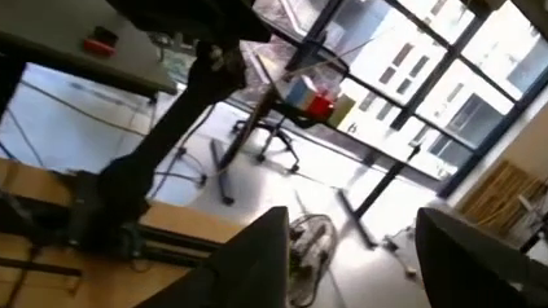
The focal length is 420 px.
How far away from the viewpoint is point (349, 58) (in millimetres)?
4408

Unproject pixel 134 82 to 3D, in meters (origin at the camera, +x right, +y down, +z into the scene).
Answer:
(-0.354, -0.185, 1.114)

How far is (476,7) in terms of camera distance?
4.315 meters

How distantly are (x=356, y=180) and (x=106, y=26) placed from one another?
3.709 metres

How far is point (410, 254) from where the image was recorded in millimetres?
3793

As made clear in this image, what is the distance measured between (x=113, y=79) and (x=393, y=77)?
4.029 metres

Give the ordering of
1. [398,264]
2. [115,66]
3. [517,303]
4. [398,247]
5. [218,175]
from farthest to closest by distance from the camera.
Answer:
[398,247], [398,264], [218,175], [115,66], [517,303]

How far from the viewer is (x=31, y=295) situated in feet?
2.180

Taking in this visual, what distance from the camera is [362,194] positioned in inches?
170.32

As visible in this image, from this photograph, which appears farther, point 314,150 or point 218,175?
point 314,150

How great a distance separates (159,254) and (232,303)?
850 millimetres

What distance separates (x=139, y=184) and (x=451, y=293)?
2.423 feet

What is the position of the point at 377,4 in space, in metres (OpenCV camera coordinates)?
(1.052, -1.516, 4.131)

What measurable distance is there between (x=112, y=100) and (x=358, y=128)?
1.801 metres

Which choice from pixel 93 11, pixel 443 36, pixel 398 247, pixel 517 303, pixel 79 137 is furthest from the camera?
pixel 443 36

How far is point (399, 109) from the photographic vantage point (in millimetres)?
4907

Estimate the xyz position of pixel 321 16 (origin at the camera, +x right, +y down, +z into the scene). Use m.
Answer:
(0.475, -1.350, 4.055)

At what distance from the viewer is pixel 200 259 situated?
35.89 inches

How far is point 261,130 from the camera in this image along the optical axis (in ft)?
12.882

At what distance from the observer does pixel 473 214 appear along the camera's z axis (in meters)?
5.581

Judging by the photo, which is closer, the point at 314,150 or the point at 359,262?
the point at 359,262

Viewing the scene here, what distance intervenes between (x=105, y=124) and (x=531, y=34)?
15.405ft
